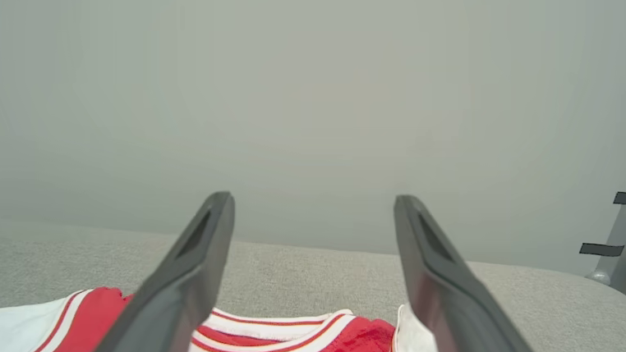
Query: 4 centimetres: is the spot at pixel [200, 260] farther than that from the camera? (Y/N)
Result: Y
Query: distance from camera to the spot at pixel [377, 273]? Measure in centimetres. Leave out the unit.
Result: 42.8
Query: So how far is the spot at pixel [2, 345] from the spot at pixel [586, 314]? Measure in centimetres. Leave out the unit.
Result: 50.3
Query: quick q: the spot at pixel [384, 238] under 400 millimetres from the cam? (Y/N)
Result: N
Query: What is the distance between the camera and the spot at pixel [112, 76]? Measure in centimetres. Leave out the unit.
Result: 62.1
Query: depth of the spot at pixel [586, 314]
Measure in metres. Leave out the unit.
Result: 0.395
